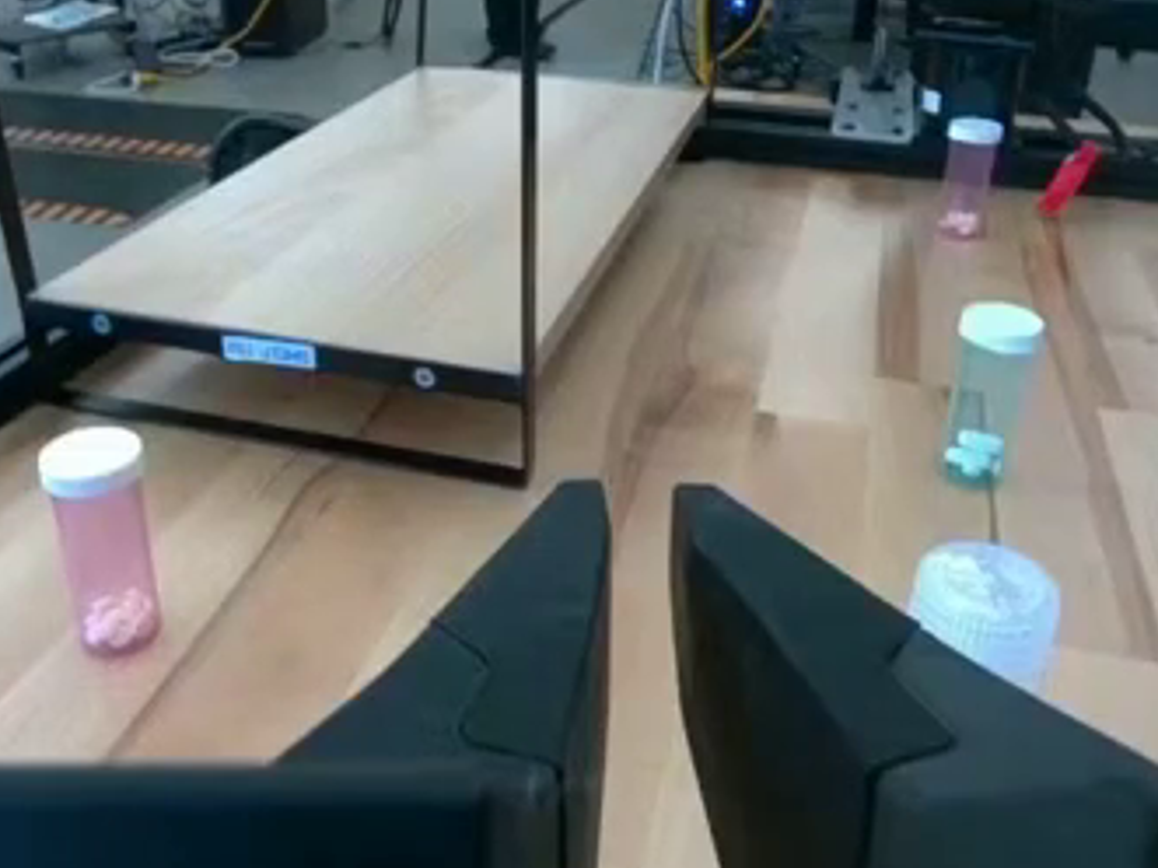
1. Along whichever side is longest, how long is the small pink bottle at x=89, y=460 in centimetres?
The real-world length of the small pink bottle at x=89, y=460 comes to approximately 6.5 cm.
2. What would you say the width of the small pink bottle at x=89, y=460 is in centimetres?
In reality, the small pink bottle at x=89, y=460 is 2.3 cm wide.
